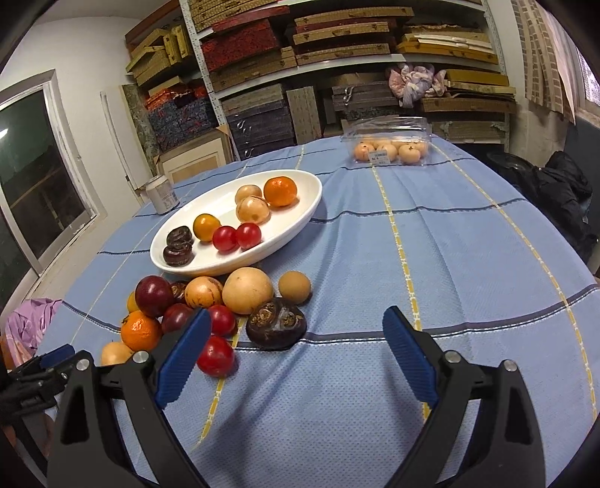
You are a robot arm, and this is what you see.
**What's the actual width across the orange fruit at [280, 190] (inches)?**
1.8 inches.

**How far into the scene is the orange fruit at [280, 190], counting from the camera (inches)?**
12.0 inches.

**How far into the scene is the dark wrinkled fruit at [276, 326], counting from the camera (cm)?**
15.9 centimetres.

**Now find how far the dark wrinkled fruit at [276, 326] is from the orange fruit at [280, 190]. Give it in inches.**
7.8 inches.

